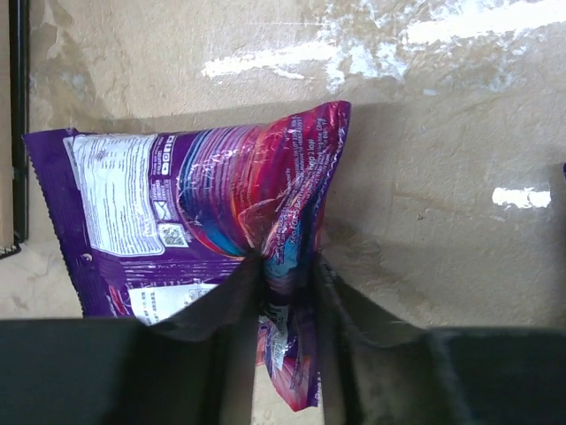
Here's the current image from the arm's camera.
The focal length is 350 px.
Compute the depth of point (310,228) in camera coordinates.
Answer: 12.5 cm
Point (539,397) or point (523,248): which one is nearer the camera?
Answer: point (539,397)
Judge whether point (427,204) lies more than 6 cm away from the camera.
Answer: yes
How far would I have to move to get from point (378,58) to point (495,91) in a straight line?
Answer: 4.0 cm
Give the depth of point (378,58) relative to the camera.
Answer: 12.2 cm
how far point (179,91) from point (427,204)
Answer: 12.2 cm
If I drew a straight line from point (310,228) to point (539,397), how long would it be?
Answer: 9.8 cm
